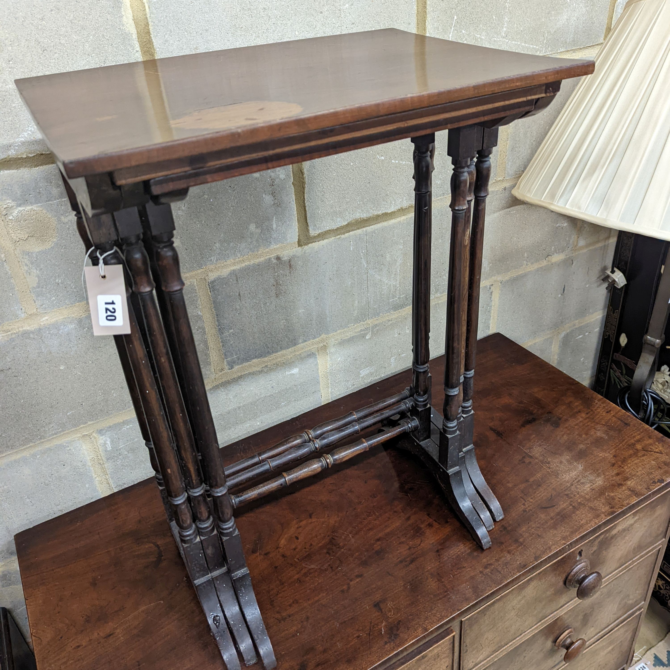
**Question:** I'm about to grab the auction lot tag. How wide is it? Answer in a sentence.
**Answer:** The auction lot tag measures 3.6 centimeters across.

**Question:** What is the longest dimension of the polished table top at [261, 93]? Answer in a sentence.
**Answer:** The maximum extent of the polished table top at [261, 93] is roughly 54.4 centimeters.

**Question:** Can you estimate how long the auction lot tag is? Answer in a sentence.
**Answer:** The estimate for the length of the auction lot tag is 6.8 centimeters.

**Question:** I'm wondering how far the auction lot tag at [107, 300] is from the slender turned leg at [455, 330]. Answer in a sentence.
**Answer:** A straight line from the slender turned leg at [455, 330] to the auction lot tag at [107, 300] would be 42.3 centimeters long.

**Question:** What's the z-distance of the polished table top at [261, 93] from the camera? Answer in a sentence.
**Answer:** Seen from the camera, the polished table top at [261, 93] lies at a depth of 86.3 centimeters.

